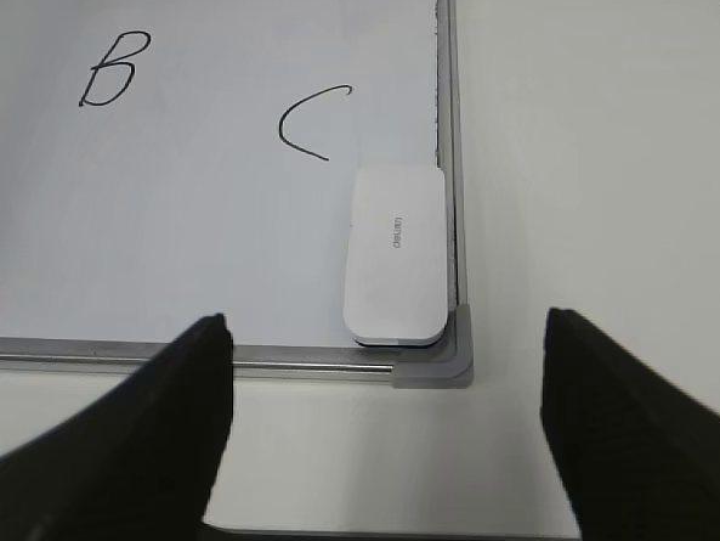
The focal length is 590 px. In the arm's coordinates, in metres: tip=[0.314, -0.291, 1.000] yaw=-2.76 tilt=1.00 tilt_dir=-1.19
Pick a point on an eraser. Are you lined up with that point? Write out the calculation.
Eraser: at (395, 253)
Spot straight below the gripper: (382, 512)
Offset right in the picture ≈ 0.010 m
Offset up in the picture ≈ 0.139 m
Picture right, in the arm's axes = (cos(yaw), sin(yaw)) = (cos(-2.76), sin(-2.76)) = (-0.928, -0.372)
Picture up, in the arm's axes = (-sin(yaw), cos(yaw)) = (0.372, -0.928)
Move = offset right × picture right + offset up × picture up = 0.010 × (-0.928, -0.372) + 0.139 × (0.372, -0.928) = (0.042, -0.133) m
New position = tip + move = (0.314, -0.291) + (0.042, -0.133) = (0.356, -0.424) m
Distance to move = √(0.042² + (-0.133)²) = 0.139 m
Lined up (within 0.02 m)? 0.139 ≥ 0.02, so no
